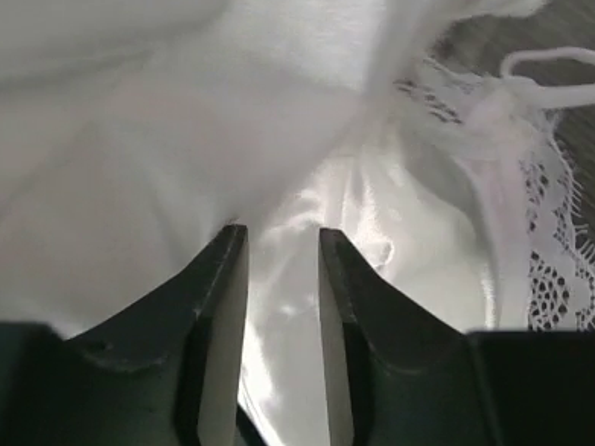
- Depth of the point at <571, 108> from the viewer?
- Approx. 15 centimeters.
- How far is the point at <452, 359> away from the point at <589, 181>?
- Approx. 13 centimeters.
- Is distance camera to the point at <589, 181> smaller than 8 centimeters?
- No.
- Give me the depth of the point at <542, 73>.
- Approx. 16 centimeters.
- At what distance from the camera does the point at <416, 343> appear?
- Approx. 8 centimeters.
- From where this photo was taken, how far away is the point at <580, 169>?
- Approx. 15 centimeters.
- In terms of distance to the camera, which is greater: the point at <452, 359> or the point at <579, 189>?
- The point at <579, 189>.
